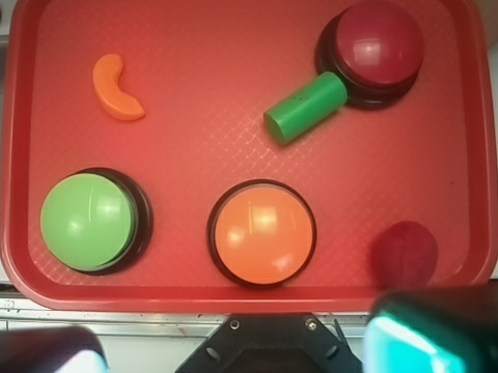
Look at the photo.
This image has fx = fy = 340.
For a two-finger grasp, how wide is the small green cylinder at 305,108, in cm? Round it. 3
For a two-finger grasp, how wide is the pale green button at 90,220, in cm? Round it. 7
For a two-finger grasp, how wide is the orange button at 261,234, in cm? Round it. 8
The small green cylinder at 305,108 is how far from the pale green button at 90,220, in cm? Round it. 19
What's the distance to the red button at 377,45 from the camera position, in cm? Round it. 26
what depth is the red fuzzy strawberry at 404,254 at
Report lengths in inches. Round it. 10
